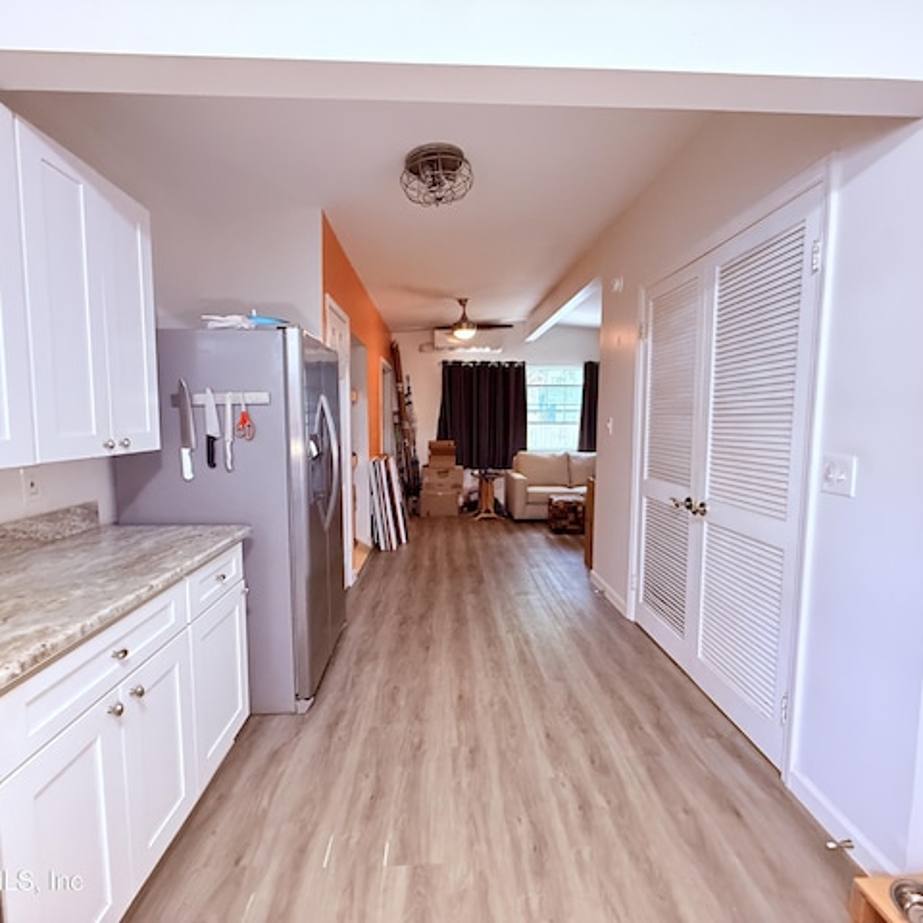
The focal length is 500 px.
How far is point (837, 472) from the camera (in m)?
1.53
